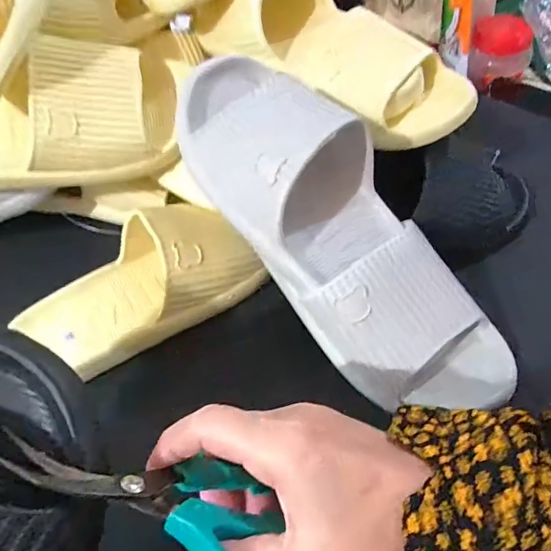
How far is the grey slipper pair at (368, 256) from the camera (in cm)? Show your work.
Endpoints: (212, 59), (474, 408)
Actual size ≈ 30.3 cm
Size in the image = √((474 - 212)² + (408 - 59)²) = 436 px
Focal length ≈ 440 px
Depth = focal length × actual size / size in the image = 440 × 30.3 / 436 = 30.6 cm
